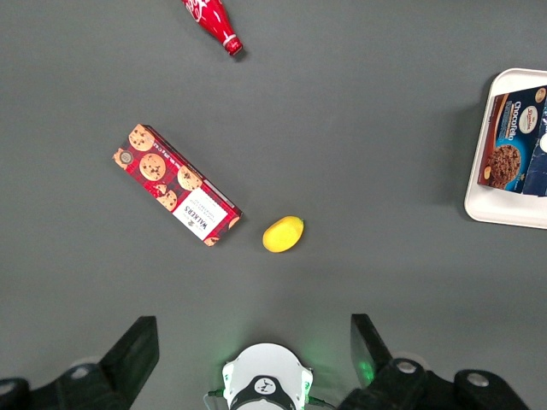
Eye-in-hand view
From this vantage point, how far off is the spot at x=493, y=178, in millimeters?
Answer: 523
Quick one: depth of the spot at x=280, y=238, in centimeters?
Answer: 59
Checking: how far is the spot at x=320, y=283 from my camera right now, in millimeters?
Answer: 662
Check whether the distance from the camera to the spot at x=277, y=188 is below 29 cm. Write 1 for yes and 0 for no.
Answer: 0
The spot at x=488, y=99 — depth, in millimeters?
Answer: 548
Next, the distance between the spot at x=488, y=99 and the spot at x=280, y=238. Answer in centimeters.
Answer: 42
